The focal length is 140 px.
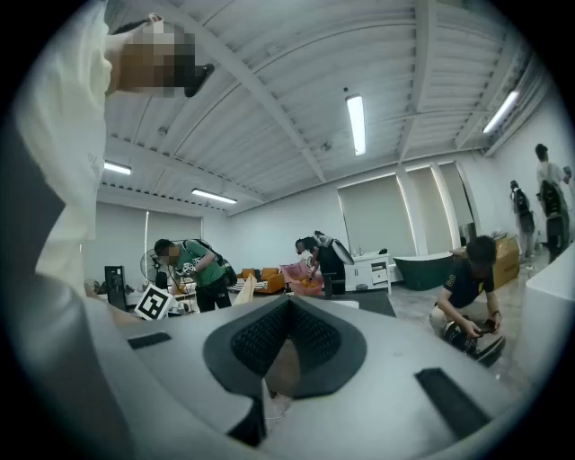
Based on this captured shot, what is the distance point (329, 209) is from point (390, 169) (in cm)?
189.6

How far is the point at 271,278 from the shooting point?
3.284 meters

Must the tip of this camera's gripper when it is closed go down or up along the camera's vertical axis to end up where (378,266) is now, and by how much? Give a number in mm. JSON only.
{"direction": "down", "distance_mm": 722}

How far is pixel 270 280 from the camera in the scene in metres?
3.257

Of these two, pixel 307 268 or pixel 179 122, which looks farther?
pixel 307 268

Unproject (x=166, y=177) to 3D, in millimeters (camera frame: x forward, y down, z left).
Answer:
(2268, -1091, 2653)

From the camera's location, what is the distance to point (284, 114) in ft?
4.775

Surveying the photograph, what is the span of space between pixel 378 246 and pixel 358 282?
107.8cm

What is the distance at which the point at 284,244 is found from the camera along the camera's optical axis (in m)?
3.948

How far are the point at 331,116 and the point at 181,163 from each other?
2.666 m

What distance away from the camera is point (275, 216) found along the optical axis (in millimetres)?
4157

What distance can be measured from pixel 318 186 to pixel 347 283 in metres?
2.564

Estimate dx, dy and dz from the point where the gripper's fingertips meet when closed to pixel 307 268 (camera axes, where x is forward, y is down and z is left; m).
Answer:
(2.776, 0.838, -0.427)

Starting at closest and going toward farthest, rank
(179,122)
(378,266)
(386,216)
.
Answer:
(179,122) → (378,266) → (386,216)

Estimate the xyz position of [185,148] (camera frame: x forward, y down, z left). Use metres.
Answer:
(1.730, -1.298, 1.694)

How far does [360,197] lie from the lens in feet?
10.277

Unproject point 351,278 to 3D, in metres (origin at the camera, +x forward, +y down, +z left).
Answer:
(2.489, 1.016, -1.268)

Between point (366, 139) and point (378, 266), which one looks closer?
point (366, 139)

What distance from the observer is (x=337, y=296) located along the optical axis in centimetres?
94.4

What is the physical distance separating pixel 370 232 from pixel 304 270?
1.833m

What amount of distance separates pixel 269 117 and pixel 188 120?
1.114 meters

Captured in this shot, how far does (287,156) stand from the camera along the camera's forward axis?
2487 millimetres

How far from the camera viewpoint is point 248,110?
138.1 cm

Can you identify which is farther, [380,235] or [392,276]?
[380,235]

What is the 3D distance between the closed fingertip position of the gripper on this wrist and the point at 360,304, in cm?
86.6

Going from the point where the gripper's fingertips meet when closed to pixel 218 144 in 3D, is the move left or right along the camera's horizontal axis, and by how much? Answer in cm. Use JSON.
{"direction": "left", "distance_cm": 112.5}

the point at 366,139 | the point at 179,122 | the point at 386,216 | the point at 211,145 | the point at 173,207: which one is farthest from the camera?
the point at 173,207
